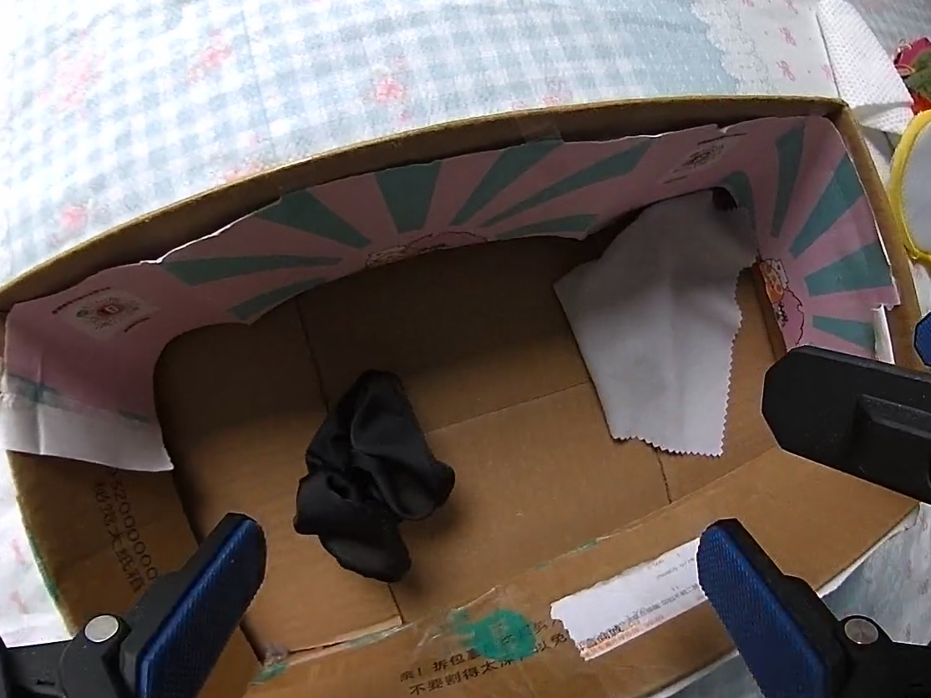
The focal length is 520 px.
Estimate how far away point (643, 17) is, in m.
0.207
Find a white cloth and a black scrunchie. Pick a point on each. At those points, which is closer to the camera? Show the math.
White cloth: at (652, 313), depth ≈ 19.9 cm
Black scrunchie: at (374, 475), depth ≈ 17.0 cm
Comparison: 17.0 < 19.9
Answer: black scrunchie
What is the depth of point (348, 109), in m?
0.187
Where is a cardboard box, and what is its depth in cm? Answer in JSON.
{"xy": [379, 682], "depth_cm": 15.0}
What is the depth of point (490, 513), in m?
0.195
